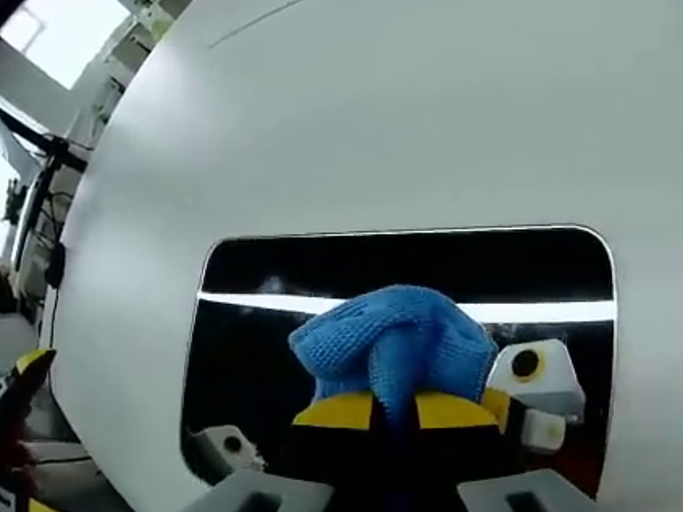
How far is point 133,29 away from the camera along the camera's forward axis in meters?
3.063

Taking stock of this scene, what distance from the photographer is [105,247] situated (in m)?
0.356

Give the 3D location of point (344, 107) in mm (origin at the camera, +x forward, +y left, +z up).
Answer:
(213, -1, 100)

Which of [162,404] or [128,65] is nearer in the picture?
[162,404]

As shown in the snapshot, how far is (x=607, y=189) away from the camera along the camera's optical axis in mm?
116

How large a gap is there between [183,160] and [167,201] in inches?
1.75

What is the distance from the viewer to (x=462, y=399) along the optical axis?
9.4cm

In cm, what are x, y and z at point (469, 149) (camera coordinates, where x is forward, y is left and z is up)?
(15.8, -6.4, 5.4)

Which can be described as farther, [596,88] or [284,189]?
[284,189]

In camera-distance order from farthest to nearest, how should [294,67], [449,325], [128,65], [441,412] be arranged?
[128,65]
[294,67]
[449,325]
[441,412]

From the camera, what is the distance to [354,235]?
17.1 cm

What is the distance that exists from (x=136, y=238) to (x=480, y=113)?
330mm

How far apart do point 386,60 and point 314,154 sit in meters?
0.087

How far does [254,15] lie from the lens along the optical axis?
379 mm

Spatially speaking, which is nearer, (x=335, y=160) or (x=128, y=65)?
(x=335, y=160)

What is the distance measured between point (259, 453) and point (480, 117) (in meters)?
0.218

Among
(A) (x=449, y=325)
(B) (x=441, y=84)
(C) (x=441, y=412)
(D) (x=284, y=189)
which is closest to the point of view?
(C) (x=441, y=412)

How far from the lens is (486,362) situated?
4.10 inches

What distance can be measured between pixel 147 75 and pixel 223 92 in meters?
0.468

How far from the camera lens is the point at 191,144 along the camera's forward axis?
0.309 metres

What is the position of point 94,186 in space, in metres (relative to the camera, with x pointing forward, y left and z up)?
(0.490, 0.455, 0.117)

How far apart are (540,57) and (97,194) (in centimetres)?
61.2

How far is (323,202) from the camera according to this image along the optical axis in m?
0.192
